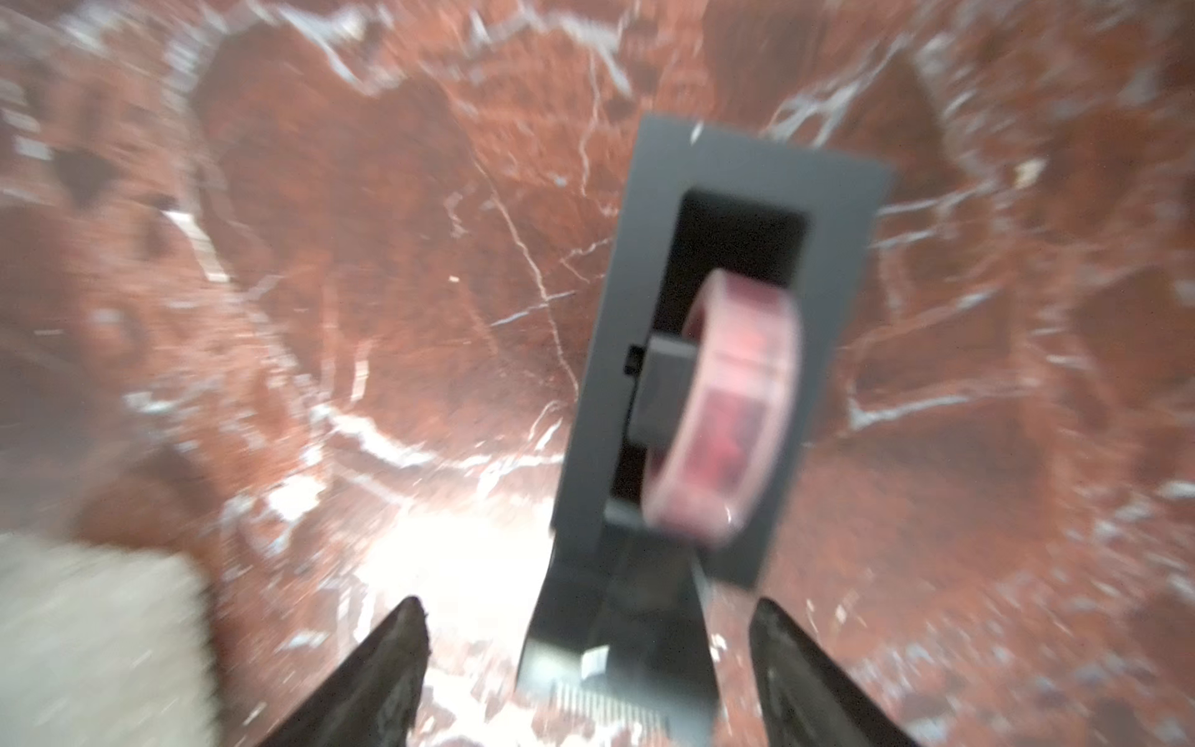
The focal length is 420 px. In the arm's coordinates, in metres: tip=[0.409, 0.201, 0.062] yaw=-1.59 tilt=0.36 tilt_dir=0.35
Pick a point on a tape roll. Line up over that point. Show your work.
Tape roll: at (707, 478)
Going straight down, the gripper lands at: (586, 614)
Gap right in the picture ≈ 0.021 m
Gap up in the picture ≈ 0.038 m
Picture right, in the arm's axes = (cos(yaw), sin(yaw)) = (cos(-1.59), sin(-1.59)) = (-0.019, -1.000)
Picture up, in the arm's axes = (-sin(yaw), cos(yaw)) = (1.000, -0.019)
Move = gap right × picture right + gap up × picture up = 0.021 × (-0.019, -1.000) + 0.038 × (1.000, -0.019) = (0.038, -0.022) m
New position = tip + move = (0.409, 0.201) + (0.038, -0.022) = (0.447, 0.179) m
Distance to move = √(0.038² + (-0.022)²) = 0.044 m
Lined up before moving (within 0.02 m)? 0.044 ≥ 0.02, so no
